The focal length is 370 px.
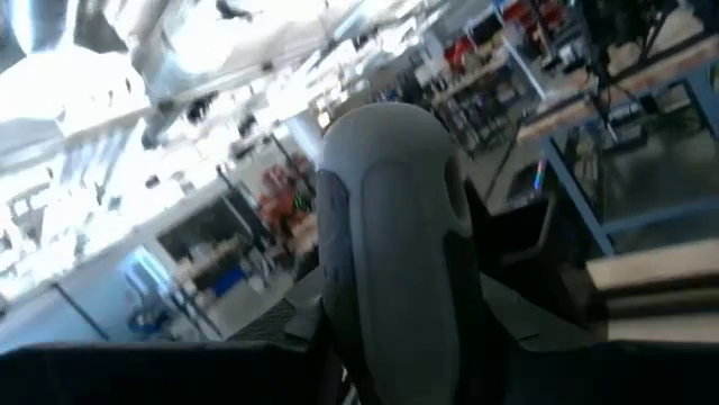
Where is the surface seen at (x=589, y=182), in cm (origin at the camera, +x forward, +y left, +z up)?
(223.6, -140.8, 14.1)

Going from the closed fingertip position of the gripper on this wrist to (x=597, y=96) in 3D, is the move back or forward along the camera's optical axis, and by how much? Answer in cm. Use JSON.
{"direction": "forward", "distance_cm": 144.9}

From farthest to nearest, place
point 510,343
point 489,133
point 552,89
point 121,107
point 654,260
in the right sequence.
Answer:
point 489,133 → point 121,107 → point 552,89 → point 654,260 → point 510,343

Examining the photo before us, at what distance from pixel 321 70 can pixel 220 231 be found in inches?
102.63

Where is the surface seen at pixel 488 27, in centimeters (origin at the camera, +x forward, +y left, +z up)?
(509.1, -178.0, 250.4)

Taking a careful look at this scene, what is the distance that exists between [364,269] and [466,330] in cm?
2.1

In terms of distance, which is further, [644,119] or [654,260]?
[644,119]

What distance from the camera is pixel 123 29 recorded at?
281.8cm

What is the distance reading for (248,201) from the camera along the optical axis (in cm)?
480.5

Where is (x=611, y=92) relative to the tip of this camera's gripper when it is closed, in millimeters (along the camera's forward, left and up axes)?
(1412, -1046, 495)

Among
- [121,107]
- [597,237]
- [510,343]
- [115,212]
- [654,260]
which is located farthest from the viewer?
[115,212]

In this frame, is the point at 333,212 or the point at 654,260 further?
the point at 654,260

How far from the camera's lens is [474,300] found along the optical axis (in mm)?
67

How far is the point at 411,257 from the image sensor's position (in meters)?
0.067

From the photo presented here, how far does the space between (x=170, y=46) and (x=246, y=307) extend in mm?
3281

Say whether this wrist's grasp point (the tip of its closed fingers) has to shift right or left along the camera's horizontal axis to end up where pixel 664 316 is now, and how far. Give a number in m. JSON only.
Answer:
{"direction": "right", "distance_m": 0.491}

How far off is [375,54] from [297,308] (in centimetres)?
562.3

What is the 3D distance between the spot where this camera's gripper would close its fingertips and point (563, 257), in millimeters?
252

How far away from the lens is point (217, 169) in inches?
187.25

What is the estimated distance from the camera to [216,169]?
4751mm

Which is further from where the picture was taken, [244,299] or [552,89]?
[244,299]

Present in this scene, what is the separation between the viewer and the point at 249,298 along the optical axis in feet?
16.027

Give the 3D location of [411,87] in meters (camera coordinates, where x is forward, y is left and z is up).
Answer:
(5.334, -0.733, 1.735)

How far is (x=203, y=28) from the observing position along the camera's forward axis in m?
2.965

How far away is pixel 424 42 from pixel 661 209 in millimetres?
4361

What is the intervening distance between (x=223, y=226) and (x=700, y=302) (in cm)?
482.5

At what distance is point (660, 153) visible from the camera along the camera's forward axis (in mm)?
2204
